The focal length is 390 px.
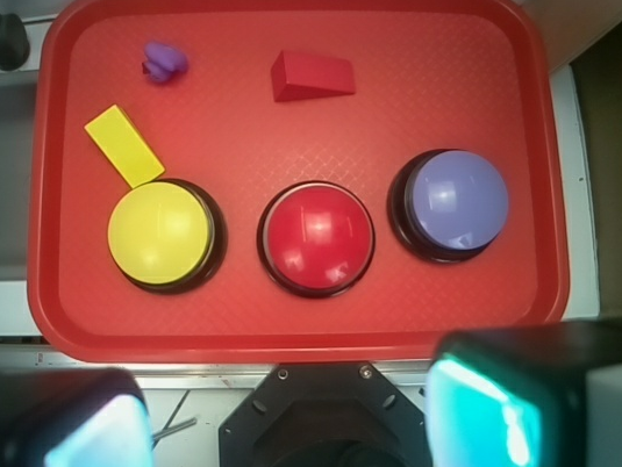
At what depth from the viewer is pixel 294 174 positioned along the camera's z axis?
30.1 centimetres

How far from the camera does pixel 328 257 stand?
26.4 centimetres

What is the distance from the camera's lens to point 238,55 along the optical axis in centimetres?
31.3

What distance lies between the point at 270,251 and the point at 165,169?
110mm

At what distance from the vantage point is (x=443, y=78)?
32.1cm

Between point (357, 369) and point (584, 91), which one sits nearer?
point (357, 369)

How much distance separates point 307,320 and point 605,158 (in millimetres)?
287

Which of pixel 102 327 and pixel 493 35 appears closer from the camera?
pixel 102 327

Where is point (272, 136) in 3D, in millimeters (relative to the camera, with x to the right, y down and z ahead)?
(-30, -77, 305)

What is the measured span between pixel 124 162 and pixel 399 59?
0.234 m

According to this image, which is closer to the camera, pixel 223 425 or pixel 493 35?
pixel 223 425

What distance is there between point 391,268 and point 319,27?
0.207 m

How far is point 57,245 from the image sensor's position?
0.925 feet

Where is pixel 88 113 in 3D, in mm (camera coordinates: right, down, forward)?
(-179, -98, 300)

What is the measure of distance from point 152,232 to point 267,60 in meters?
0.168

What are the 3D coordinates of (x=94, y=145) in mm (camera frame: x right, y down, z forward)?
(-172, -71, 296)

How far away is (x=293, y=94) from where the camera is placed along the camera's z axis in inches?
11.82

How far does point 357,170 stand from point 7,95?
306 mm

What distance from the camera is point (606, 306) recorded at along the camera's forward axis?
0.313m

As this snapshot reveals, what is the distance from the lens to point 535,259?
1.004 ft

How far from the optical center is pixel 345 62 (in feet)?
1.026
